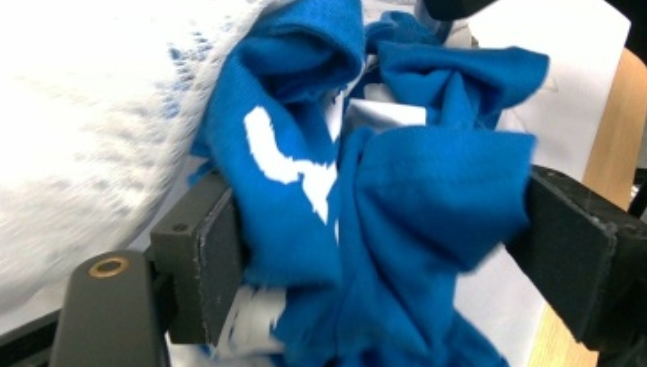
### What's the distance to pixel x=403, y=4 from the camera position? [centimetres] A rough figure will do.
About 25 cm

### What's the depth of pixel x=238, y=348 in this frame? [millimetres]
About 108 mm

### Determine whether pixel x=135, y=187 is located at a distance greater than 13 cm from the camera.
No

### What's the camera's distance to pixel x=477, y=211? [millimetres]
About 92 mm

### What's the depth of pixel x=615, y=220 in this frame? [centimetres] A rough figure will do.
About 7 cm

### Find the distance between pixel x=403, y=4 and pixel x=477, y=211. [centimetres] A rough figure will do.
About 20 cm

